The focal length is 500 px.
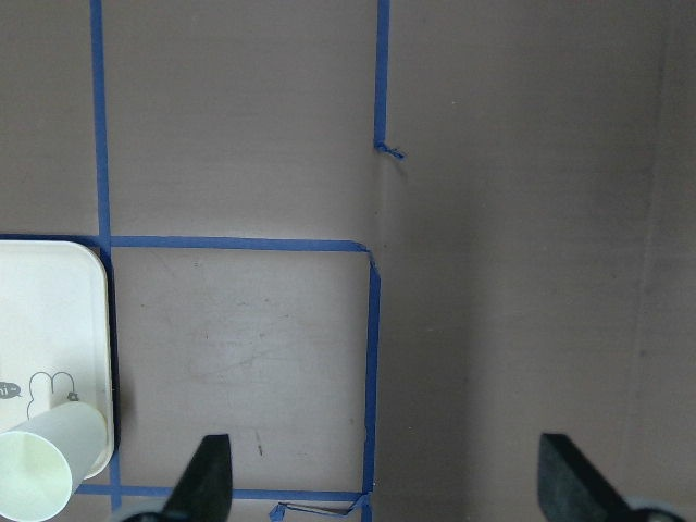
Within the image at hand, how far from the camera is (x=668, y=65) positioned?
0.422 meters

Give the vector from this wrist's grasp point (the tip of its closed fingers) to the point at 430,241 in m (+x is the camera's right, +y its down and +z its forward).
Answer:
(0.058, -0.076, 0.285)

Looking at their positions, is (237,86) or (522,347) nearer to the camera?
(237,86)

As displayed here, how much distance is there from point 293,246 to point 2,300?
268 millimetres

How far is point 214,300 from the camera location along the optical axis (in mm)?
454

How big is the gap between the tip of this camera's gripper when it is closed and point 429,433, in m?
0.331

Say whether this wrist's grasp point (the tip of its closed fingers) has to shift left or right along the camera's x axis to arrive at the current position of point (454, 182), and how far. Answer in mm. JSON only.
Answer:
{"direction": "right", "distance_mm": 77}

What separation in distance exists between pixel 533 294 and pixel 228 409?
0.297 m

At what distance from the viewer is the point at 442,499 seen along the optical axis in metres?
0.479

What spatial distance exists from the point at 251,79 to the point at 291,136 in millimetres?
57

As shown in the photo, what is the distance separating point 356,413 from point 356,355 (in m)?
0.056

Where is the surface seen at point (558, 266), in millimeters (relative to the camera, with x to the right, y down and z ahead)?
(184, 3, 447)

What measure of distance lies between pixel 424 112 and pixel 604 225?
7.32 inches

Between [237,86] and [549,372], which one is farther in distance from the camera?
[549,372]

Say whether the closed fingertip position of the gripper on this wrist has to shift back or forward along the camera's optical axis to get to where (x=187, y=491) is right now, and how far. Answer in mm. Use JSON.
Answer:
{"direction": "back", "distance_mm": 46}

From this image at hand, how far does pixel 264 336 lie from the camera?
458mm

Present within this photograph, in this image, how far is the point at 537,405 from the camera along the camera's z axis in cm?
46.5

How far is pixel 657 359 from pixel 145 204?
1.575 ft

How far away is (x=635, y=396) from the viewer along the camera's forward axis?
463mm

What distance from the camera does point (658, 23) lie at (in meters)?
0.417

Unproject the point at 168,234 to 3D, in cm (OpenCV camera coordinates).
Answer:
(-16.1, -2.6, 44.6)

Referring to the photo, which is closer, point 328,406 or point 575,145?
point 575,145

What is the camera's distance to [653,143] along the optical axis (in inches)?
16.98

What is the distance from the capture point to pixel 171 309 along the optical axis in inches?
17.93

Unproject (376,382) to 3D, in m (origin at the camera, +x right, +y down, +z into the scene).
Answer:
(0.024, 0.109, 0.463)
